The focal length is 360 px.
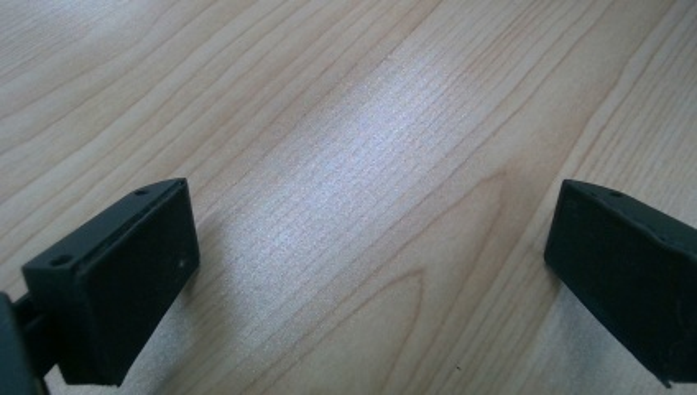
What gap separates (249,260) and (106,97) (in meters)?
0.091

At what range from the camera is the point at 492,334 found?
0.399ft

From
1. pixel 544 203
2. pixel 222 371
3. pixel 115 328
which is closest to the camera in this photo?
pixel 115 328

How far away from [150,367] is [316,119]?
10.5 cm

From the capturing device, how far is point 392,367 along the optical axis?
11.8 cm

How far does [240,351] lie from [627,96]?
0.185 metres

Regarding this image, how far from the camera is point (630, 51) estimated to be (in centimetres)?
15.8

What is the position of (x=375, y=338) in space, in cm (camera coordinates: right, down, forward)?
(0.9, 4.8, 12.1)

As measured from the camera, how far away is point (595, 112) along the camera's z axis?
14.9 centimetres

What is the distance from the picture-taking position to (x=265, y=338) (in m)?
0.120

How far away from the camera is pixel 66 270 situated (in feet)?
0.185

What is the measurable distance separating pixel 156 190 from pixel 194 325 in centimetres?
5.8

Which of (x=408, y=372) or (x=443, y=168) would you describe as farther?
(x=443, y=168)

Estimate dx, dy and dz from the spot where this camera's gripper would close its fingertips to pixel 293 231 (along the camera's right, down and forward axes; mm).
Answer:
(-30, 10, 19)

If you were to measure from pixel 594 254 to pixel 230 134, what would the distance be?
0.410ft

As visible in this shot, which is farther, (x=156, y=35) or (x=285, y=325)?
(x=156, y=35)

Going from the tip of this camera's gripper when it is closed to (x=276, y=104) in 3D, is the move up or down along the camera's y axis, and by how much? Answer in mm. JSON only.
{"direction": "up", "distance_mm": 40}

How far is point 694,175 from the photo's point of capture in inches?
5.56

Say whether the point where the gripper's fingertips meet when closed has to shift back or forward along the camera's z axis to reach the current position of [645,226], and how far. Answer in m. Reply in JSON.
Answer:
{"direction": "back", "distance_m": 0.042}

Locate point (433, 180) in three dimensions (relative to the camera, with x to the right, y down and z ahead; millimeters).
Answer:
(33, -7, 138)

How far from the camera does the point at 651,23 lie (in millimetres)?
163

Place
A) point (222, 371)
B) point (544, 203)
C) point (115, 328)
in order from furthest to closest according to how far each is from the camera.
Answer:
point (544, 203) → point (222, 371) → point (115, 328)

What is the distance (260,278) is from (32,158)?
0.329 feet

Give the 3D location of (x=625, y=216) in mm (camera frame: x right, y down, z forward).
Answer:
(57, 4, 73)

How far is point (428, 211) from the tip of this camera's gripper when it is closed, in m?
0.031

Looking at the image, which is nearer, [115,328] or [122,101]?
[115,328]

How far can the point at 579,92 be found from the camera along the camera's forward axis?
15.1 centimetres
